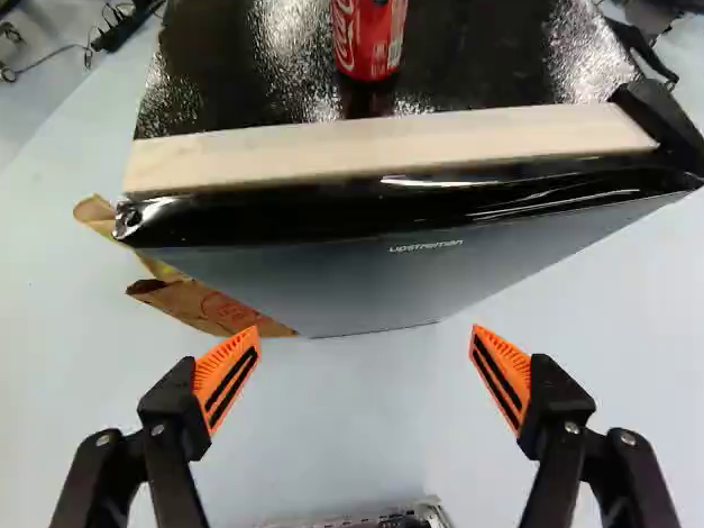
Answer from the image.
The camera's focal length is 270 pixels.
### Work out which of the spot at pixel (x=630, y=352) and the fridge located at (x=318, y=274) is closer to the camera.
the fridge located at (x=318, y=274)

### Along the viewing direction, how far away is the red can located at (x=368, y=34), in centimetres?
roughly 20.6 cm

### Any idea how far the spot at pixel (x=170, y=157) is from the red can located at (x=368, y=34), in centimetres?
roughly 17.7 cm

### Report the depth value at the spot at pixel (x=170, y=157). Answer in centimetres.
roughly 21.3 cm

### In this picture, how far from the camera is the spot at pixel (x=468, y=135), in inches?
roughly 8.5 in

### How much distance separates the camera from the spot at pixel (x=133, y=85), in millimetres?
roughly 1415 mm

